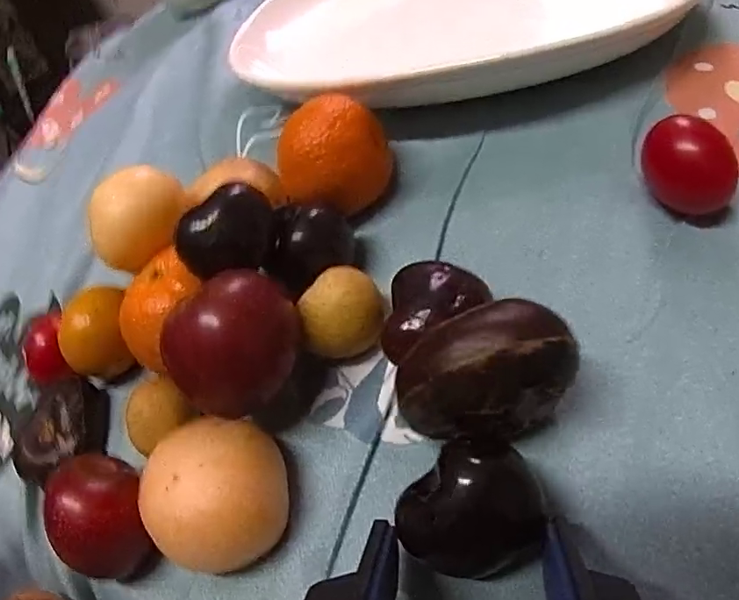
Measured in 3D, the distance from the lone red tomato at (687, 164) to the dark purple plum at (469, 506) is 11 centimetres.
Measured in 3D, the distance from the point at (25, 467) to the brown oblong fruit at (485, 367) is 18 centimetres.
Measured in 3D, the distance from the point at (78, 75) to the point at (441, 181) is 50 centimetres.
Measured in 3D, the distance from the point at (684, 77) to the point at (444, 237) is 13 centimetres.
